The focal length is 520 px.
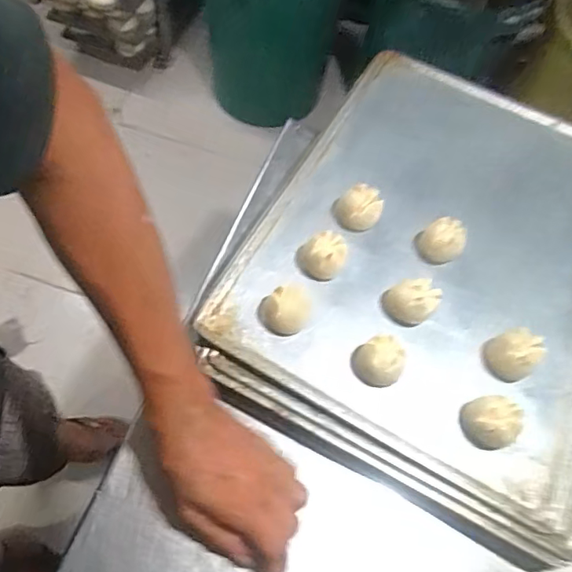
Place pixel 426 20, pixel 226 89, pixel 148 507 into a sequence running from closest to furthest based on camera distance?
pixel 148 507
pixel 426 20
pixel 226 89

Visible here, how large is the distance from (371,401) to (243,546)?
0.154m

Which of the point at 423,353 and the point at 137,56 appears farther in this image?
the point at 137,56

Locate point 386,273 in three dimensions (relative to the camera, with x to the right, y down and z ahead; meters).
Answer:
(0.098, -0.013, 0.515)

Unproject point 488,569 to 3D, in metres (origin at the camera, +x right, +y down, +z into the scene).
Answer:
(0.161, 0.227, 0.437)

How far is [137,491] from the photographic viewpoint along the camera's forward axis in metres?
0.426

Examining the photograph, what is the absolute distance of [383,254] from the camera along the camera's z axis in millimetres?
527

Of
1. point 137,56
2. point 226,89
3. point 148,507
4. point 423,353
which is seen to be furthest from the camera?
point 226,89

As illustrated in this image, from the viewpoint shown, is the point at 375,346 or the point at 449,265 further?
the point at 449,265

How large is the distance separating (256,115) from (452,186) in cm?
140.6

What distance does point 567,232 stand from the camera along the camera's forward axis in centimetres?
55.6

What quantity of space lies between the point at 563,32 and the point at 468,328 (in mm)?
1042

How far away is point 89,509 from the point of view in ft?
1.358

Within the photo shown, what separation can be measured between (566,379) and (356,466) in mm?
203

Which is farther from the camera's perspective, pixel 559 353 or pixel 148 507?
pixel 559 353

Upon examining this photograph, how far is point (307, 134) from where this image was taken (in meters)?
0.610

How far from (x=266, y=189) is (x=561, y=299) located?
314 millimetres

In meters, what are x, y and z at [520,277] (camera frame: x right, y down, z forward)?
(0.229, -0.009, 0.526)

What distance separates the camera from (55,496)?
1.090 meters

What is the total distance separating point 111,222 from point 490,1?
119.5 cm

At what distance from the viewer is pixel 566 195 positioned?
57.7 cm

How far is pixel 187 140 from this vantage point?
1568 mm

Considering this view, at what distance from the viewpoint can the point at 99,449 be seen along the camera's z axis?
1.123 m
